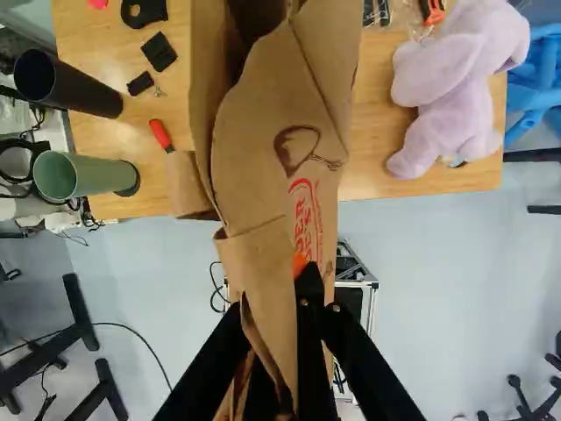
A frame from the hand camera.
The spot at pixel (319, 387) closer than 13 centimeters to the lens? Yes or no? Yes.
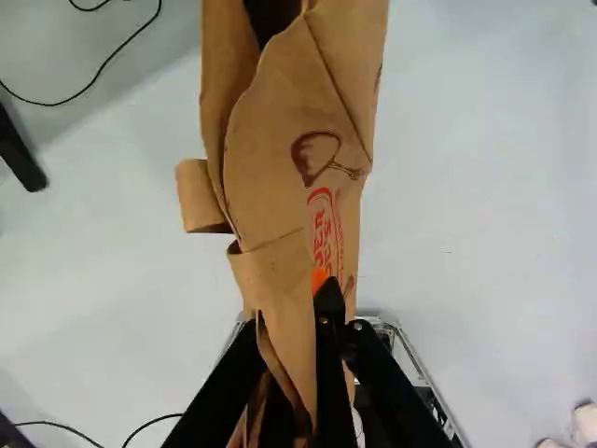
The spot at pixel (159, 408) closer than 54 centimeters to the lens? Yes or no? No.
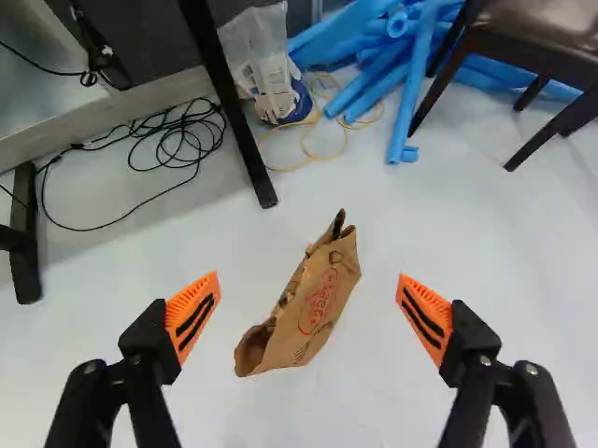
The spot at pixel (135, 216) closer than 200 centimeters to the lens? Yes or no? Yes.
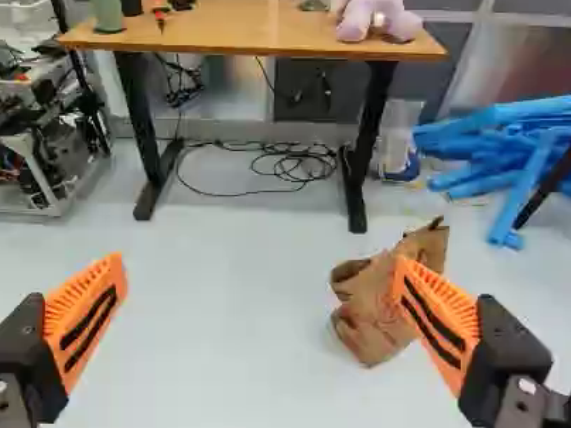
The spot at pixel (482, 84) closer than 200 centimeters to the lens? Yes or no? Yes.
